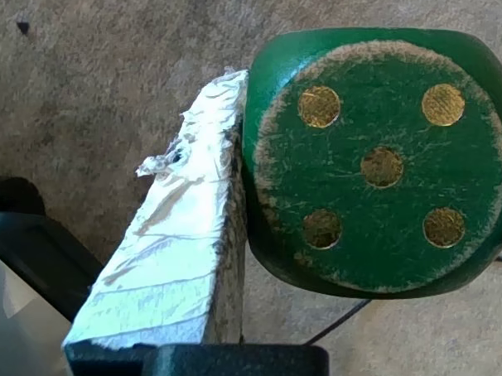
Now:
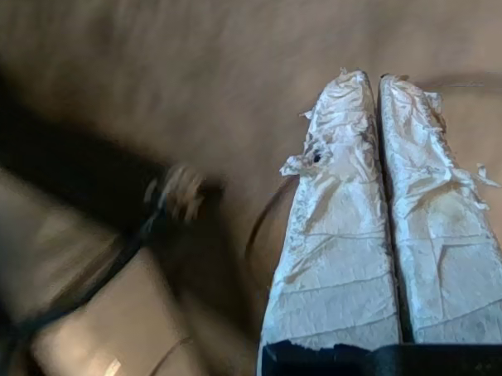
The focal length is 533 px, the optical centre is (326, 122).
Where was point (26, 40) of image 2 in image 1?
[72, 191]
